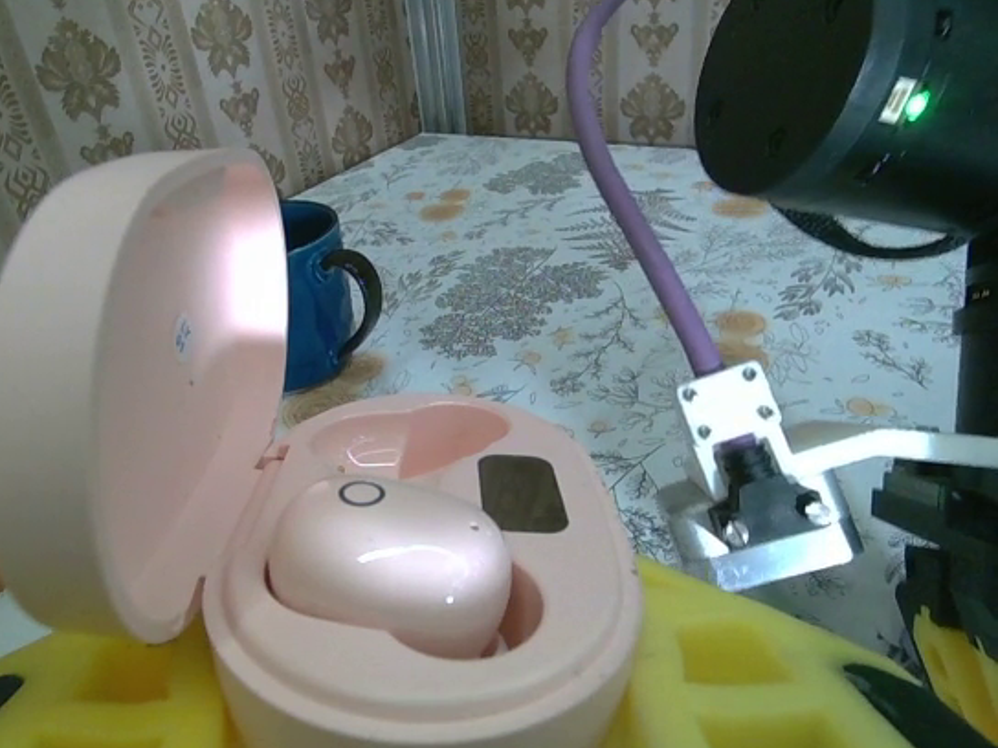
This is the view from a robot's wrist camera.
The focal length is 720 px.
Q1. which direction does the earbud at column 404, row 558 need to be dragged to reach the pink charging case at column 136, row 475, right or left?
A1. left

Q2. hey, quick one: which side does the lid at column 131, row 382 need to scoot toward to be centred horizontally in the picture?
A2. right

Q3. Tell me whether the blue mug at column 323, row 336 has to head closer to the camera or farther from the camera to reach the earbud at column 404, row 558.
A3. closer

